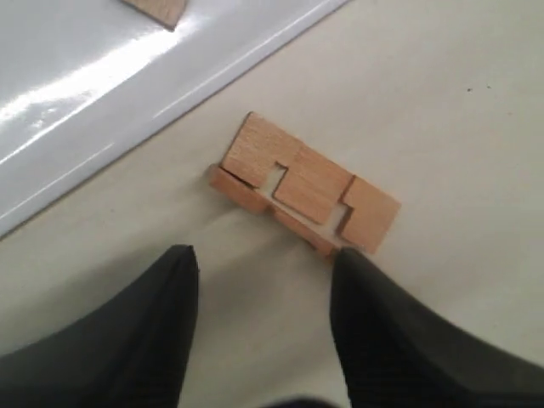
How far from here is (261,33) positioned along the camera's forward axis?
6.23 inches

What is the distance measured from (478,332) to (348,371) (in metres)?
0.123

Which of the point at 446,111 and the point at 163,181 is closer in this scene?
the point at 163,181

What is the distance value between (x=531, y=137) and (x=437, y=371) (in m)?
0.168

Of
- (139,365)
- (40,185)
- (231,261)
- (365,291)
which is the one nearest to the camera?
(139,365)

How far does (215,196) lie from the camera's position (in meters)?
0.164

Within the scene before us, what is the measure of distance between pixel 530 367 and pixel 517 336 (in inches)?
6.57

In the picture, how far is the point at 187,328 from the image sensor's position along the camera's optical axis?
107mm

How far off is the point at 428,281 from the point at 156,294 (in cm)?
14.0

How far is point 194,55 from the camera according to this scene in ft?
0.506

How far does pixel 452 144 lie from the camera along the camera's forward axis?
18.3 cm

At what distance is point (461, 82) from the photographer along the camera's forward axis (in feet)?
0.592

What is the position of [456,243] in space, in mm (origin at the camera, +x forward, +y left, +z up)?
(189, -83, -26)

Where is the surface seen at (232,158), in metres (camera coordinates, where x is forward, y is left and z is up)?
(0.161, 0.015, 0.010)

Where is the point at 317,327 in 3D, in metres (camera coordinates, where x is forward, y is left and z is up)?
(0.179, -0.020, -0.061)

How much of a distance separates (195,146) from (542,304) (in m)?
0.179

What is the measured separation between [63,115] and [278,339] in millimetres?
120

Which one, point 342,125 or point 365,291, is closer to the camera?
point 365,291

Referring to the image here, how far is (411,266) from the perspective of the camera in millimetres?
185

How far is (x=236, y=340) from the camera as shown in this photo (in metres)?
0.173

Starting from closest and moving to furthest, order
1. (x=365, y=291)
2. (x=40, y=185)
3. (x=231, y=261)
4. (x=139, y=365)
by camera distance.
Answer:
(x=139, y=365), (x=365, y=291), (x=40, y=185), (x=231, y=261)

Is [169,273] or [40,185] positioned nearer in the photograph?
[169,273]

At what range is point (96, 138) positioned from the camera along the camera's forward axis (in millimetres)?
150
